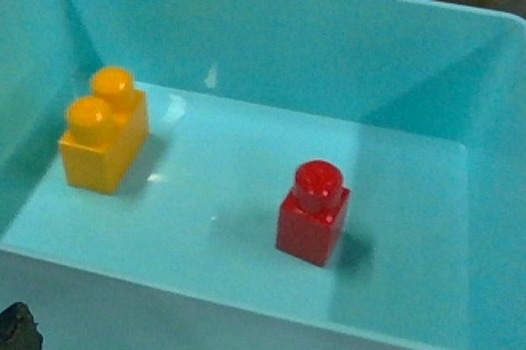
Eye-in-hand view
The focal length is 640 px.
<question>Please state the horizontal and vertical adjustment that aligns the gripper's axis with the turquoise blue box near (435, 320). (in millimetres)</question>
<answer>Right 91mm, down 174mm</answer>
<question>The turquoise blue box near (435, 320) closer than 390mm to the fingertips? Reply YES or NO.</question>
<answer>YES</answer>
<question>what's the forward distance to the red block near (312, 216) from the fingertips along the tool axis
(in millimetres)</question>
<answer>About 204mm</answer>
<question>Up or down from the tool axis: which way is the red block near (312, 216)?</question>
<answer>Down</answer>
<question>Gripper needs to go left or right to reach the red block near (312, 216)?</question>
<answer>Right</answer>
